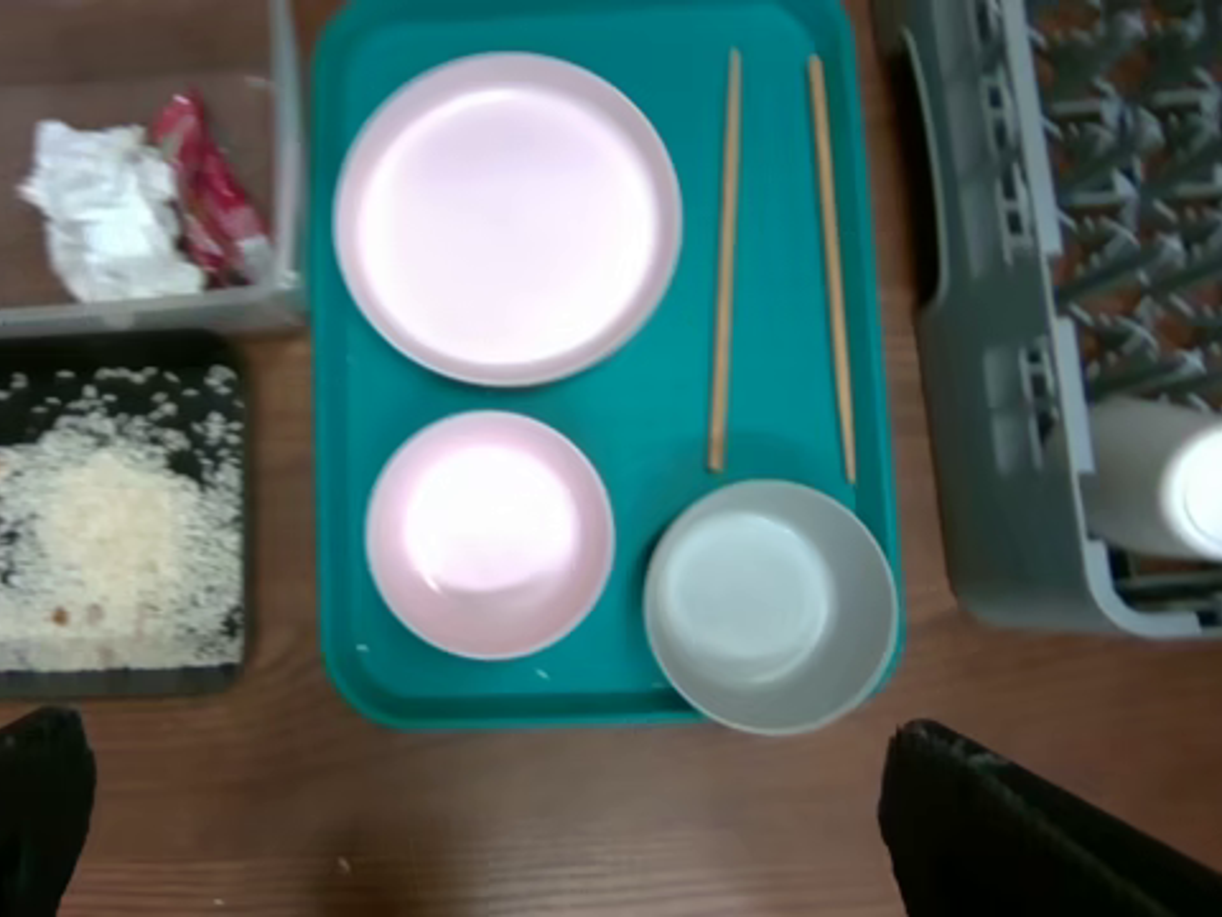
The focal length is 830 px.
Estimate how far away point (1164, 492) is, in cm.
33.9
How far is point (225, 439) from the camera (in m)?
0.461
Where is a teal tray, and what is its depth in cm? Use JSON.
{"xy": [627, 408], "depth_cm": 45.4}
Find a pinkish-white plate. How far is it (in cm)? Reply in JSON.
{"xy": [492, 513], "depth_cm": 44.3}
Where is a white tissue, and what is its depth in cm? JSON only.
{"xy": [100, 187], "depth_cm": 42.7}
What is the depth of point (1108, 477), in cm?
36.5
